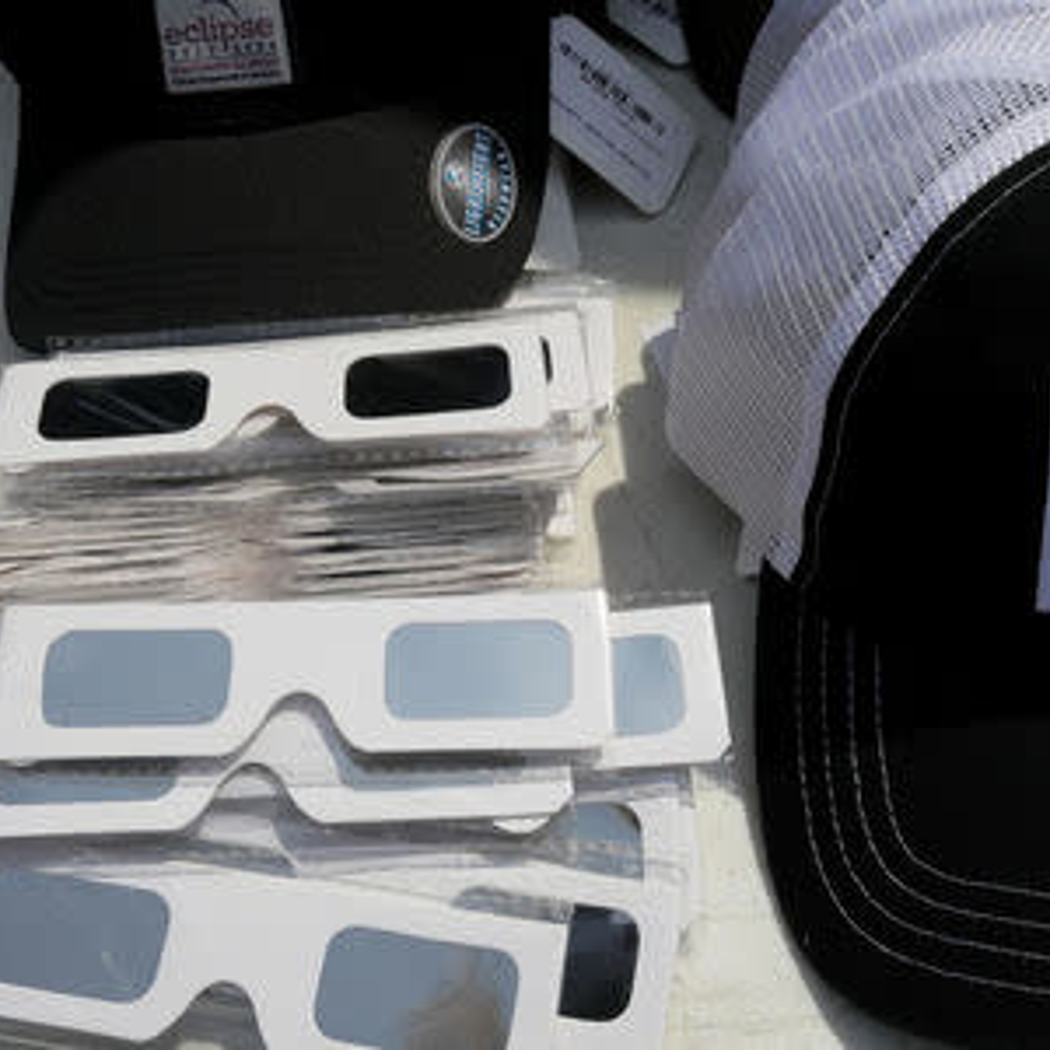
- distance camera to the white price tag at column 617, row 117: 27.0 in.
- the stack of eclipse glasses at column 288, row 463 depth estimate: 23.7 in.
- point-to-point distance the stack of eclipse glasses at column 288, row 463–the dark glasses lens at column 68, row 936: 5.1 in.
- 3D distance between the white cardboard eyeglass frame at column 292, row 670 and the white price tag at column 617, row 117: 8.1 in.
- viewer distance to the dark glasses lens at column 68, row 936: 21.9 in.
- depth reading for the cap brim at column 246, row 229: 25.1 in.
- range the spot at column 1048, row 834 to the cap brim at column 246, row 229: 10.4 in.
- the white cardboard eyeglass frame at column 292, row 670 distance from lens: 22.4 in.
